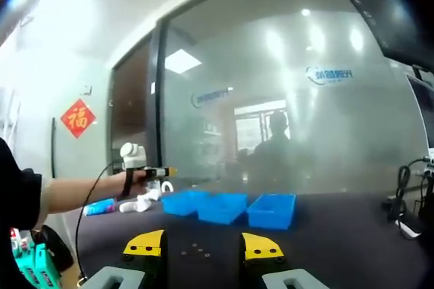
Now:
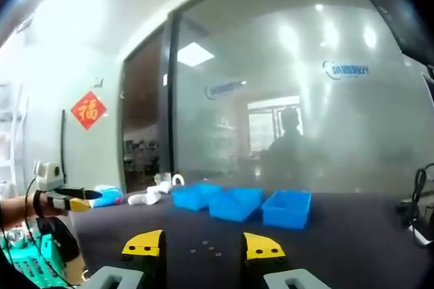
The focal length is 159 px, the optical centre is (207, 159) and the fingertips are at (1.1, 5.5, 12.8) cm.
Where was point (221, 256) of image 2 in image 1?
[210, 257]
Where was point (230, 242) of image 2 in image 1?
[218, 244]
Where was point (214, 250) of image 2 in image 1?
[203, 251]
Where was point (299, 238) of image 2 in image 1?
[287, 238]
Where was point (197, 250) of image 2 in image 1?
[187, 252]
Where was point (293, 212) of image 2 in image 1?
[278, 214]
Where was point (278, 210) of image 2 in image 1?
[263, 213]
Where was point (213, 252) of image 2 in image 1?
[202, 253]
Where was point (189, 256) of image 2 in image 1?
[180, 258]
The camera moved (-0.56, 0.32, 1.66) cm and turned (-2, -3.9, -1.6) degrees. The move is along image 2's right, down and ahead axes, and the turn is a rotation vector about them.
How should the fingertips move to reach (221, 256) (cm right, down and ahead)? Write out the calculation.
In image 1: (210, 257)
Lens distortion: too large to triangulate
Estimated depth ≈ 25.0 cm
Right of the camera ≈ 2.5 cm
Down from the camera ≈ 17.6 cm
From the fingertips = (right, down, depth) - fingertips = (2.5, 17.6, 25.0) - (1.1, 5.5, 12.8) = (1.4, 12.1, 12.2) cm
Between the fingers? no
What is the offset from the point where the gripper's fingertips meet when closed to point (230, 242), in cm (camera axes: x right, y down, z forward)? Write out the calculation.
In image 1: (218, 244)
Lens distortion: too large to triangulate
Estimated depth ≈ 29.8 cm
Right of the camera ≈ 5.0 cm
Down from the camera ≈ 17.3 cm
From the fingertips = (right, down, depth) - fingertips = (5.0, 17.3, 29.8) - (1.1, 5.5, 12.8) = (3.9, 11.8, 17.0) cm
Between the fingers? no
